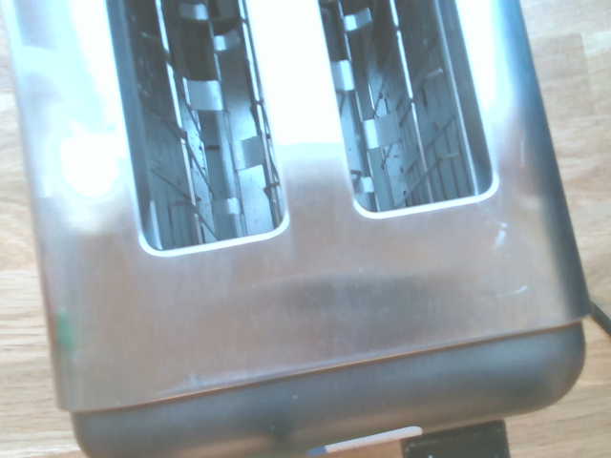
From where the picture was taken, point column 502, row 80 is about 16.1cm away.
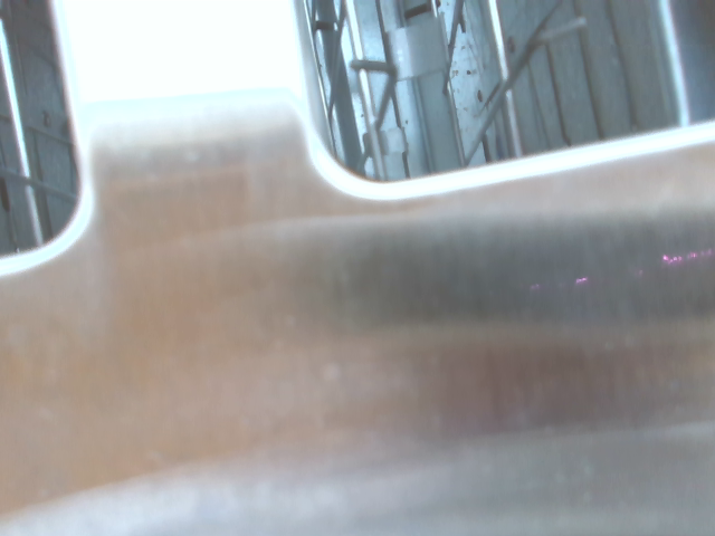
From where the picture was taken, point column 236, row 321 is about 5.5cm away.
